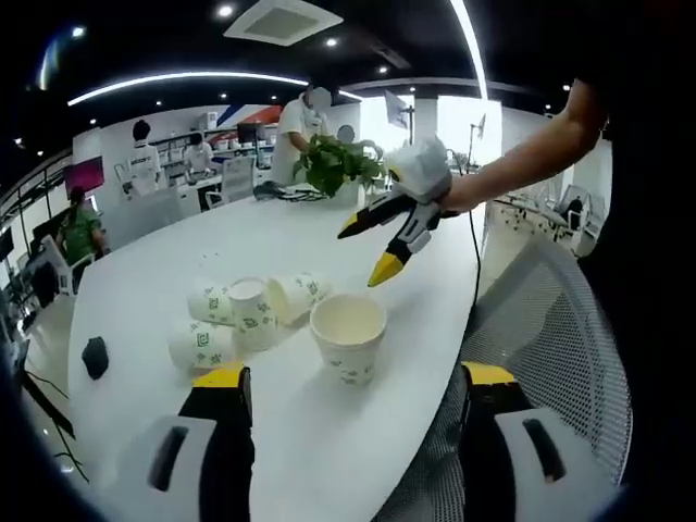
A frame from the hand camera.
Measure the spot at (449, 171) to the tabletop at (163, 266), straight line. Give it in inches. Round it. 28 inches or so.
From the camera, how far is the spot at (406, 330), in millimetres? Roughly 328 millimetres.
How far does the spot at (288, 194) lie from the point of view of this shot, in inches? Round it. Its depth is about 47 inches.
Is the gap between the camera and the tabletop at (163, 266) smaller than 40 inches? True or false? True.
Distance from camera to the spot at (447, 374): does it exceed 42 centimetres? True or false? False.
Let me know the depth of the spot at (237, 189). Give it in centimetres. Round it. Close to 218 centimetres.
